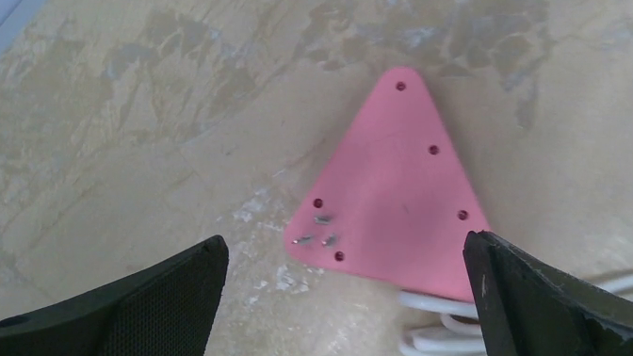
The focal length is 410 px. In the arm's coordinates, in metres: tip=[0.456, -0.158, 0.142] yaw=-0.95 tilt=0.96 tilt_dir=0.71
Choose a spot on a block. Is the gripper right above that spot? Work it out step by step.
Block: pixel (393, 187)
Spot straight below the gripper: (378, 231)
Offset right in the picture ≈ 0.009 m
Offset up in the picture ≈ 0.025 m
Picture right, in the arm's axes = (cos(yaw), sin(yaw)) = (cos(-0.95), sin(-0.95)) = (0.582, -0.813)
Picture up, in the arm's axes = (-sin(yaw), cos(yaw)) = (0.813, 0.582)
Move = offset right × picture right + offset up × picture up = 0.009 × (0.582, -0.813) + 0.025 × (0.813, 0.582) = (0.026, 0.007) m
Target = tip + move = (0.456, -0.158) + (0.026, 0.007) = (0.482, -0.151) m
Length of the move = √(0.026² + 0.007²) = 0.027 m
Lined up (within 0.02 m)? 0.027 ≥ 0.02, so no
